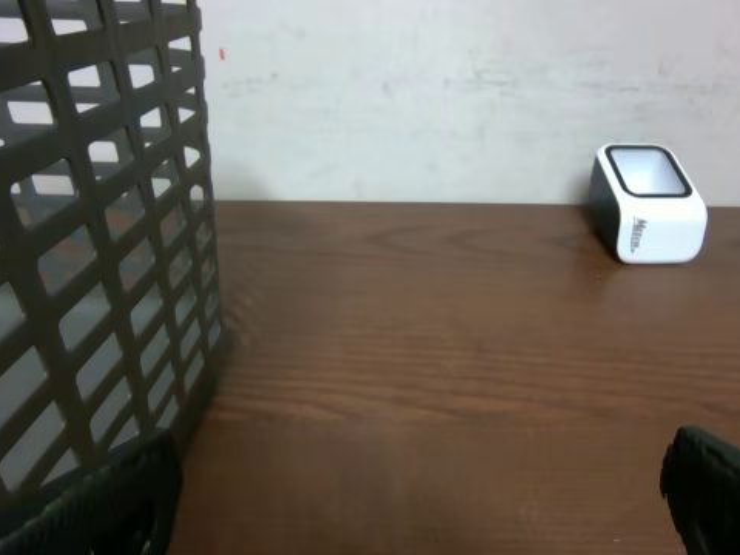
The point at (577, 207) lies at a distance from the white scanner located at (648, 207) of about 6.1 inches.
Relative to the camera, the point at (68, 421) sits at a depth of 7.2 inches.
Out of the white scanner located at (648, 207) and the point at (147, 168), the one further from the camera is the white scanner located at (648, 207).
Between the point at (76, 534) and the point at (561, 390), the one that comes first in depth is the point at (76, 534).
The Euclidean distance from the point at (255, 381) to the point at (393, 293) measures 5.7 inches.
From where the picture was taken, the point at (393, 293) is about 17.2 inches away.
